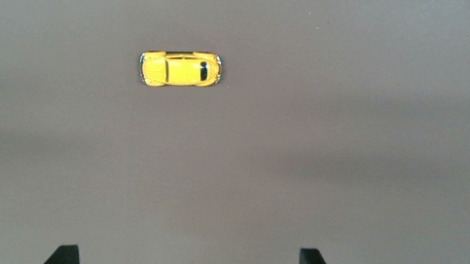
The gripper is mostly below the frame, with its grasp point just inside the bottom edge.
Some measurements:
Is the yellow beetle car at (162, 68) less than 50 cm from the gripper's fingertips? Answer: Yes.
